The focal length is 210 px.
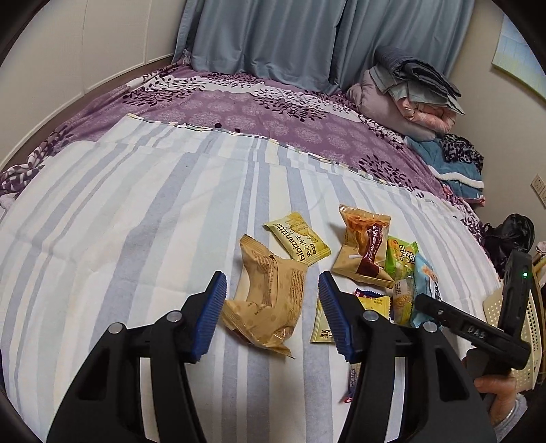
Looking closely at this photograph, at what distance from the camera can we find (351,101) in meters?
1.098

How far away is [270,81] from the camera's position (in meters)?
1.021

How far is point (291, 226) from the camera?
0.251 metres

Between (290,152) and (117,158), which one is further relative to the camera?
(290,152)

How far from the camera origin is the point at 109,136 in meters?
0.393

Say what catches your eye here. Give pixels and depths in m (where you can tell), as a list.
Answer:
- purple flowered cover (239, 106): 0.670 m
- small yellow packet (297, 239): 0.238 m
- bed (137, 211): 0.222 m
- pale mesh basket (532, 317)
- crumpled tan packet (270, 300): 0.157 m

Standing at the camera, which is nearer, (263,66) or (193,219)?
(193,219)

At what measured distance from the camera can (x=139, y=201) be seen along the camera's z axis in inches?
9.23

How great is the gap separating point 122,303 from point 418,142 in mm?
1484

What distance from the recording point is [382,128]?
0.976m

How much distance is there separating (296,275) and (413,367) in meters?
0.141

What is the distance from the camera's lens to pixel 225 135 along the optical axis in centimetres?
50.4

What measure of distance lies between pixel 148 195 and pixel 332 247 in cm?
25.1

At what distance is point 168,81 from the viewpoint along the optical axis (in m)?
0.743

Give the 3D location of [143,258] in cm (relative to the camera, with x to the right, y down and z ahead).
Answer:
(-13.0, 3.5, 18.4)

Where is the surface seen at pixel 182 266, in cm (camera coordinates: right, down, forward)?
(-8.7, 4.2, 19.2)

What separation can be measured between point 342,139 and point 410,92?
2.119 ft

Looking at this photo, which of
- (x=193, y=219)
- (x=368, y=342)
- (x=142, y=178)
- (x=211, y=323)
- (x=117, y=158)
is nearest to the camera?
(x=368, y=342)
